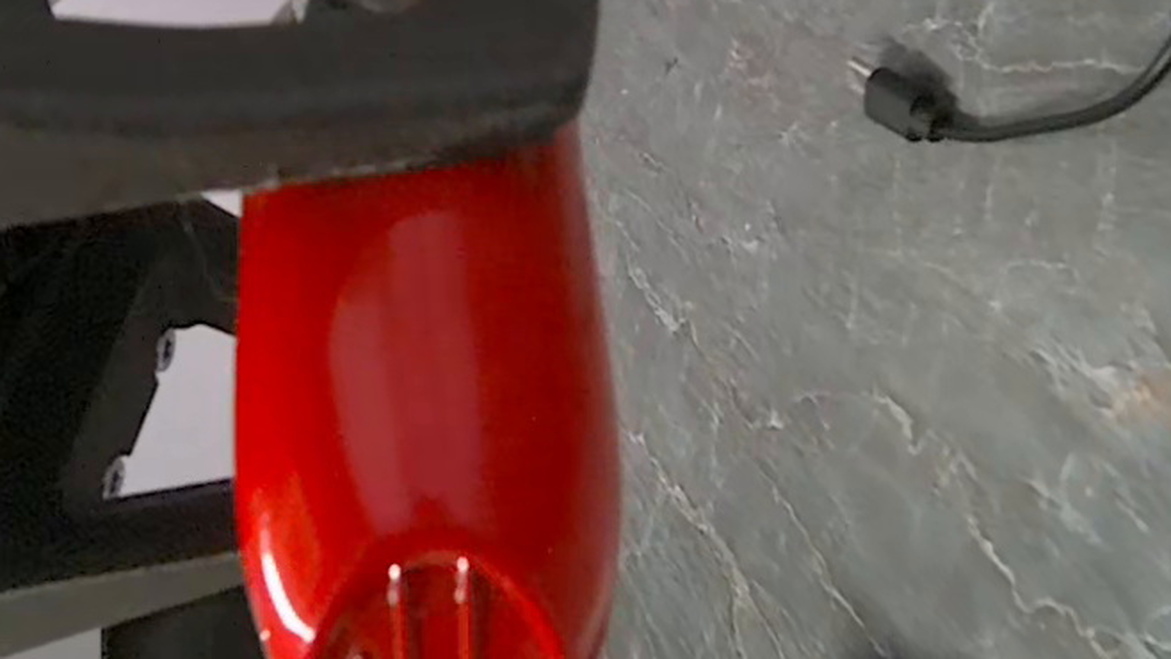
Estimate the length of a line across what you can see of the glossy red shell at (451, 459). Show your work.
Real span ≈ 2.9 cm
Edges: (234, 473), (616, 450)
Span in pixels = √((616 - 234)² + (473 - 450)²) = 383 px
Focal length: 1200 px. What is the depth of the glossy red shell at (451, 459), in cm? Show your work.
Distance from the camera = focal length × real span / span in pixels = 1200 × 2.9 / 383 = 9.1 cm
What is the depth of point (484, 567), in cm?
8.4
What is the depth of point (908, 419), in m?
0.226
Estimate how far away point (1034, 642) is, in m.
0.196
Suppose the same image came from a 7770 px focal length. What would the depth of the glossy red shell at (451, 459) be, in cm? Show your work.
Distance from the camera = focal length × real span / span in pixels = 7770 × 2.9 / 383 = 58.8 cm
